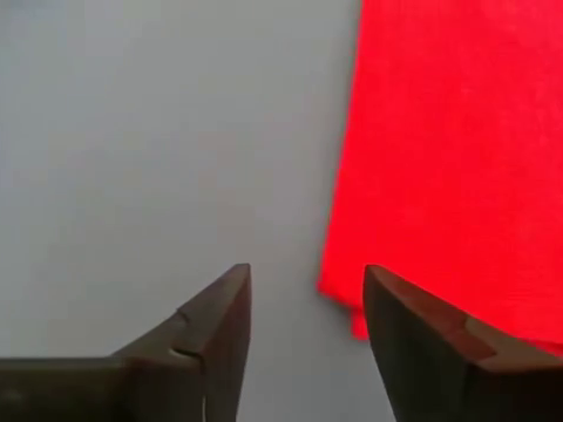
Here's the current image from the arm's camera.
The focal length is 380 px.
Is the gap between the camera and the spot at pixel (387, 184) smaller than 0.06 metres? no
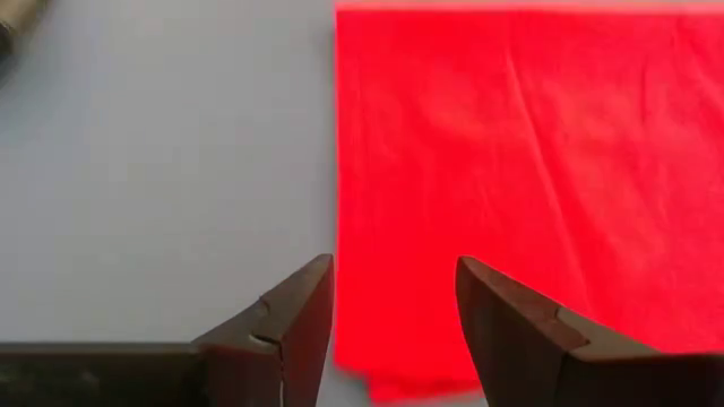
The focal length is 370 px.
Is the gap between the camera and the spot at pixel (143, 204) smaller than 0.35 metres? yes
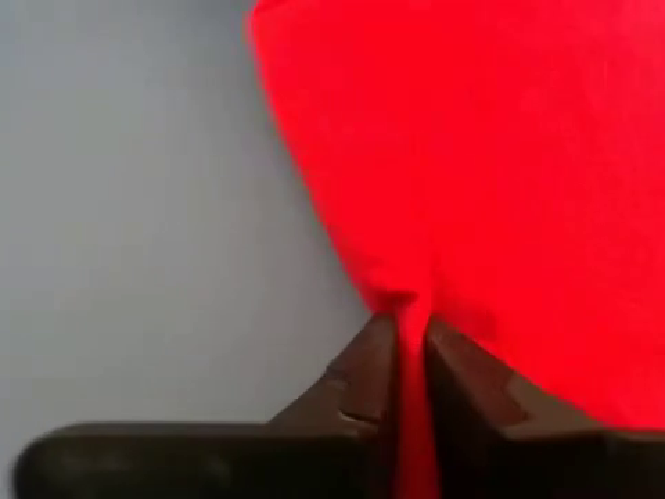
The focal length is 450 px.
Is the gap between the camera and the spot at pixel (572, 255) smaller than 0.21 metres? yes
